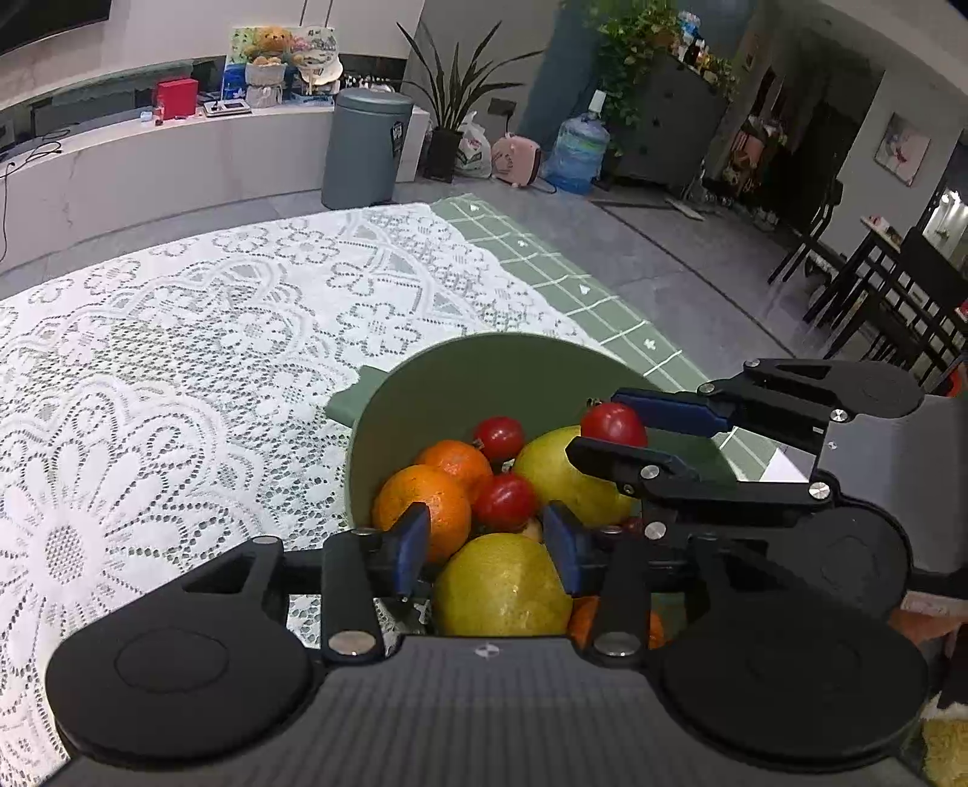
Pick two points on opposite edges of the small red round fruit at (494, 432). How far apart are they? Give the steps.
Actual size ≈ 2.7 cm
Edge pixels: (483, 420), (516, 454)
Size in the image = sqrt((516 - 483)^2 + (454 - 420)^2) = 47 px
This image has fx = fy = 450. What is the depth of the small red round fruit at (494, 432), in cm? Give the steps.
Depth = focal length * actual size / size in the image = 450 * 2.7 / 47 = 25.9 cm
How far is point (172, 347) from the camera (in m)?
0.271
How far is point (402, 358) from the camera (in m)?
0.329
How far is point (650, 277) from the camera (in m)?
1.686
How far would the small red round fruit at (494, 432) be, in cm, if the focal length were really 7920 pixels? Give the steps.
Depth = focal length * actual size / size in the image = 7920 * 2.7 / 47 = 455.0 cm
